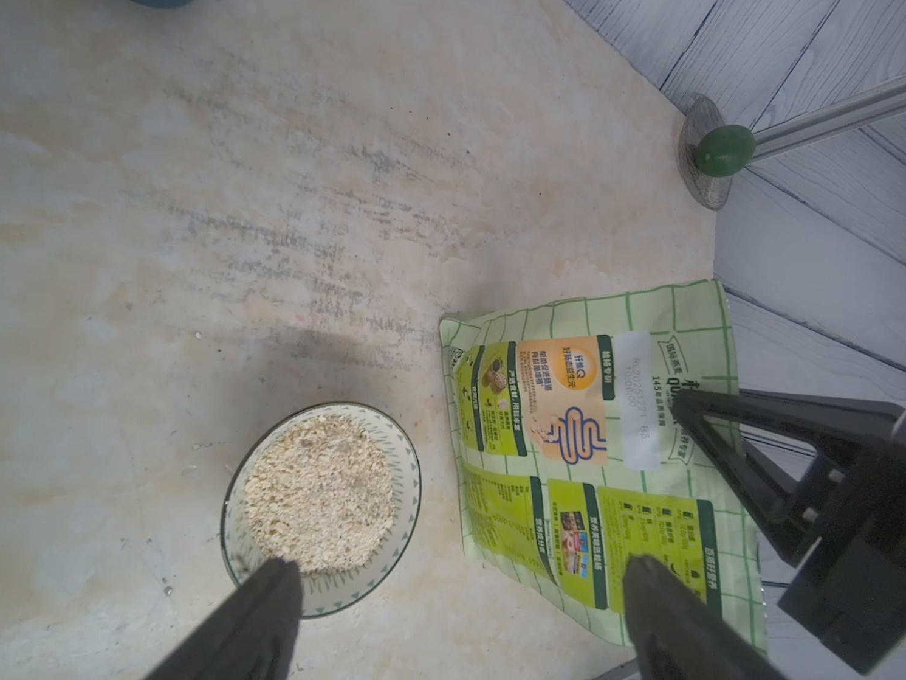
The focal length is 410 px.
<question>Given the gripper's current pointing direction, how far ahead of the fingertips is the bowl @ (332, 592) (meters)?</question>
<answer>~0.09 m</answer>
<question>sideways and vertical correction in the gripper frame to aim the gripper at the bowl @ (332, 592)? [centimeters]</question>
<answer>left: 7 cm; down: 15 cm</answer>
